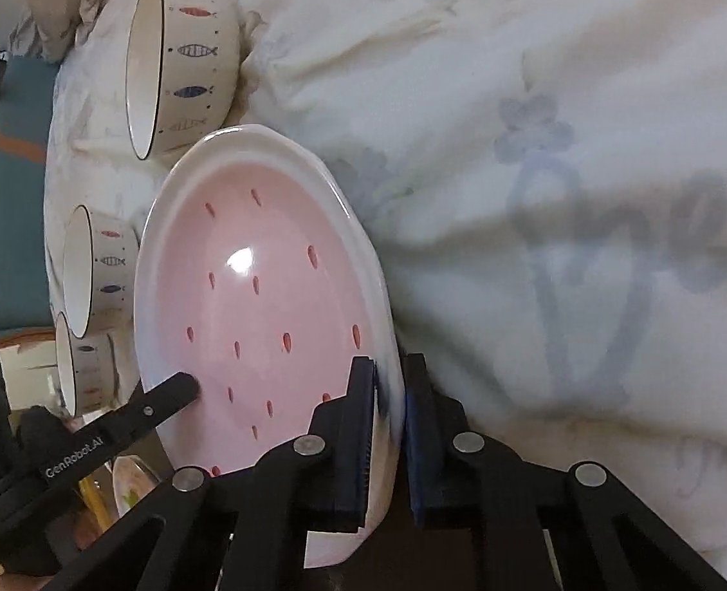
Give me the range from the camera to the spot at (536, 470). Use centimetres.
7.2

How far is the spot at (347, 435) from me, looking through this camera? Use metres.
0.086

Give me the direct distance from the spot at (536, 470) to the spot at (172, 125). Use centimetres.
21.0

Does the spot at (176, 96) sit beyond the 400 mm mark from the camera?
no

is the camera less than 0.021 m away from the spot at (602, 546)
no

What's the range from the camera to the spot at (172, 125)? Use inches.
6.8

